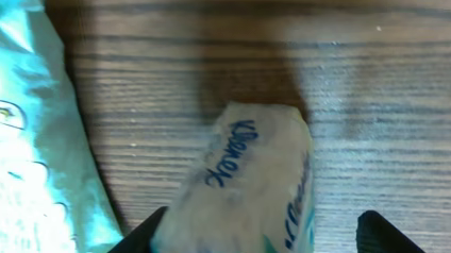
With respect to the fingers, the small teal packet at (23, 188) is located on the left.
